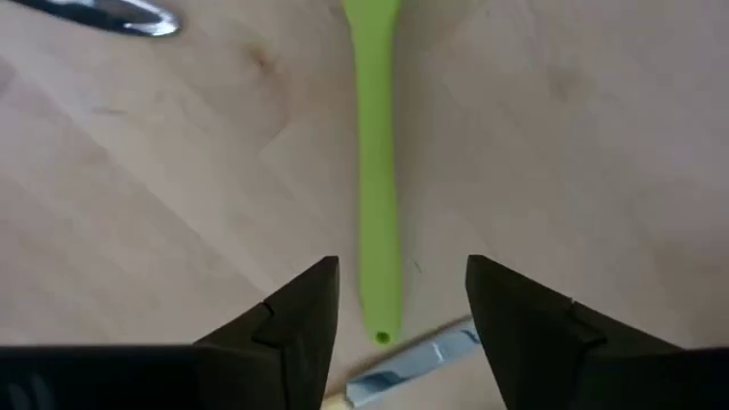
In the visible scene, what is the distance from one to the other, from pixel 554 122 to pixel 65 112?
17.7 centimetres

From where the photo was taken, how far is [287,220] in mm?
150

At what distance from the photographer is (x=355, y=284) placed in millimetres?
162

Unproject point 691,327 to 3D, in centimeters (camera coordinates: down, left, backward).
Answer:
(4.9, -13.4, -15.1)

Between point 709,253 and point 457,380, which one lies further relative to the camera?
point 457,380

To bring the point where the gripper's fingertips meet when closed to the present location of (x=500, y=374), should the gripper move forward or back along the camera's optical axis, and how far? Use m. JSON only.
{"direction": "back", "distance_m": 0.023}

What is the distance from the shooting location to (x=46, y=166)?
15.1 cm

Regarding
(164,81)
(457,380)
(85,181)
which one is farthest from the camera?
(457,380)

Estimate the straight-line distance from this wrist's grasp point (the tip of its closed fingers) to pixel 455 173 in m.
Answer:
0.044

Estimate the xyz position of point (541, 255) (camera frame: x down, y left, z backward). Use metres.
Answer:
(0.019, -0.069, -0.144)

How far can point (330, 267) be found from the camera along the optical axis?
9.6 centimetres

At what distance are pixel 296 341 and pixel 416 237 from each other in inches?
3.52

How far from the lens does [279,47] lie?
120 mm

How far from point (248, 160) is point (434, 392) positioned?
0.476 feet

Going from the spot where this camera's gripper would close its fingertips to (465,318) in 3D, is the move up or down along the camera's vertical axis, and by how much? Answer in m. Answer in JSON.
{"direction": "down", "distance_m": 0.030}

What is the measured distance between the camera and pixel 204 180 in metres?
0.146

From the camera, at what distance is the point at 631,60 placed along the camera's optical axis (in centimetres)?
11.0

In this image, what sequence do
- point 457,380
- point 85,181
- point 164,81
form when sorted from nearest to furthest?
point 164,81
point 85,181
point 457,380

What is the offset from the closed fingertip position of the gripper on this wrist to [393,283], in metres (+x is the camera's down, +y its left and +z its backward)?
(0.012, -0.001, -0.041)

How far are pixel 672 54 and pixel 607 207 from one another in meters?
0.051

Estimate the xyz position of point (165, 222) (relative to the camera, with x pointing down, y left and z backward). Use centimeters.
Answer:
(0.6, 8.6, -15.8)

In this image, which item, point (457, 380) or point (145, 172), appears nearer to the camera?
point (145, 172)

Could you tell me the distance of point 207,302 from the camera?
177mm

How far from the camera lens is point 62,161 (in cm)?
14.9

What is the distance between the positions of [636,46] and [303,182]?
11.5 cm

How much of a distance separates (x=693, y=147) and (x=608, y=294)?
62 mm

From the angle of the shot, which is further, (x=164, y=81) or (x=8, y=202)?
(x=8, y=202)
